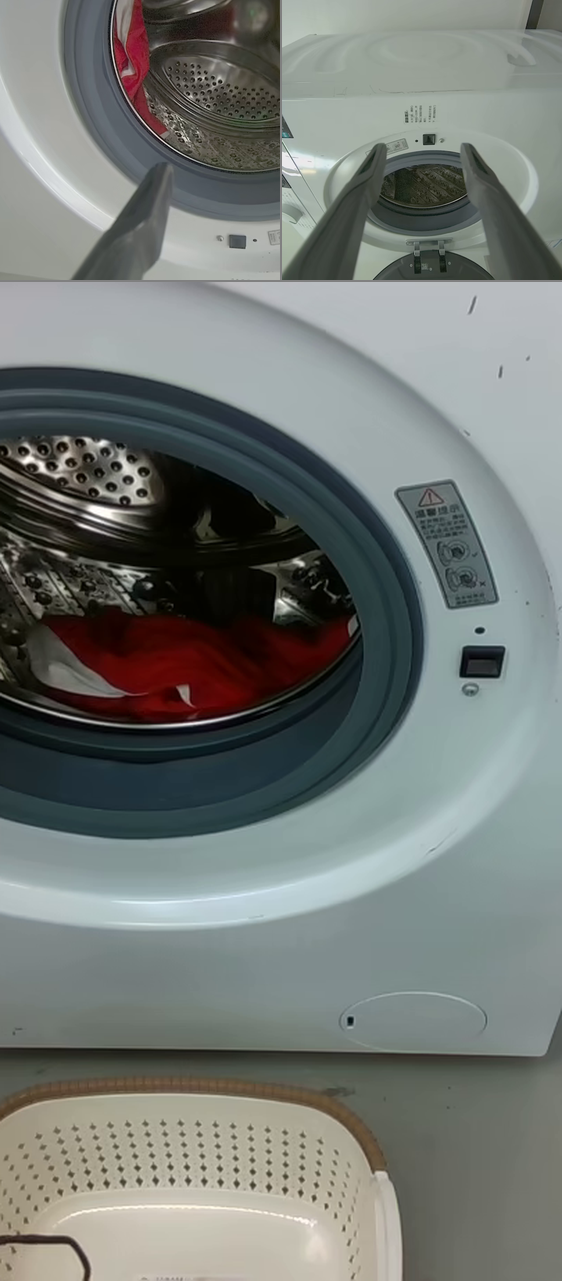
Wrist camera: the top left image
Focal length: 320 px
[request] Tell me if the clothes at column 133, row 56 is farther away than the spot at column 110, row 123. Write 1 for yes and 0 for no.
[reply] 1
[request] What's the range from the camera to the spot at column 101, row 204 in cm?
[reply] 43.4 cm
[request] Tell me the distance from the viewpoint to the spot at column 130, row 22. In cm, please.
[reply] 43.6 cm
